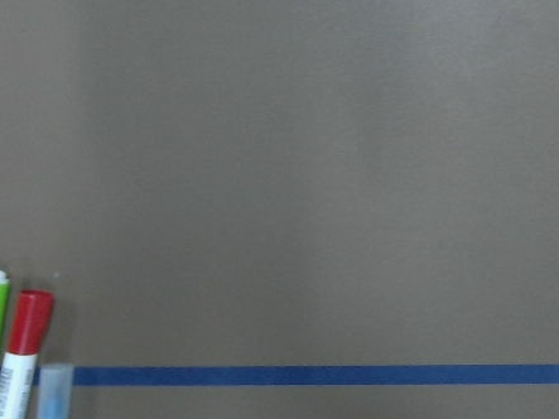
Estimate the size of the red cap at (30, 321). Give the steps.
True size ≈ 3.3 cm
Endpoints: (23, 355), (38, 291)
Size in pixels = √((38 - 23)² + (355 - 291)²) = 66 px
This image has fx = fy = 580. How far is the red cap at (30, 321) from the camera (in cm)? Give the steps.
Depth = focal length · true size / size in pixels = 580 · 3.3 / 66 = 29.0 cm
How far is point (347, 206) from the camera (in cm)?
31.2
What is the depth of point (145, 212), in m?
0.314
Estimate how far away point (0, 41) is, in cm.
32.2
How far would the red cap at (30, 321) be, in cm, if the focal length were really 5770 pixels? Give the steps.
Depth = focal length · true size / size in pixels = 5770 · 3.3 / 66 = 288.5 cm
